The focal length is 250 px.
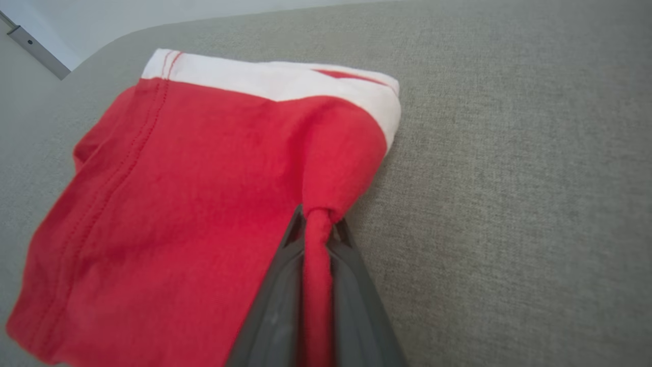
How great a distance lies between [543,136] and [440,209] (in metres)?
0.062

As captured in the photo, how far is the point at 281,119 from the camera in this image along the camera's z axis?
0.451 ft

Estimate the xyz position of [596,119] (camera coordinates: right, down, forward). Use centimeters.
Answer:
(12.7, -3.0, 11.1)

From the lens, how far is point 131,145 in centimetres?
14.6

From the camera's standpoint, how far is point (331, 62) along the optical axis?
6.34 inches

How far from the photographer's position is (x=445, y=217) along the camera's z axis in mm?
97

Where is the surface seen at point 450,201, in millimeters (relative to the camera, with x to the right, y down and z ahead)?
(50, 8, 100)

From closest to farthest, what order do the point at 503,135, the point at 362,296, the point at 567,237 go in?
the point at 362,296 < the point at 567,237 < the point at 503,135

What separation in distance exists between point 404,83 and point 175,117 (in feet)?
0.452

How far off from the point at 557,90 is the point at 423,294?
126 millimetres

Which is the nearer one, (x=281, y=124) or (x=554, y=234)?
(x=554, y=234)

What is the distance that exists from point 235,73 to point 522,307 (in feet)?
0.600

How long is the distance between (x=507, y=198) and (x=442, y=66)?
3.46 inches

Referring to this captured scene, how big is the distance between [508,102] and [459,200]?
6.5 cm

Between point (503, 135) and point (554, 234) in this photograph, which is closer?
point (554, 234)

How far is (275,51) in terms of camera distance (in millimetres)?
185

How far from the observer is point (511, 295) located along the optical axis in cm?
8.1

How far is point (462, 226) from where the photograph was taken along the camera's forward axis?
0.094 meters

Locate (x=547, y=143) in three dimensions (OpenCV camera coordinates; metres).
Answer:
(0.098, -0.017, 0.108)

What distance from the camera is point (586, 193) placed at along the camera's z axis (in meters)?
0.094

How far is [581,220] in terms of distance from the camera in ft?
0.293

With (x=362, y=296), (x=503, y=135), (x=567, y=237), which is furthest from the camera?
(x=503, y=135)
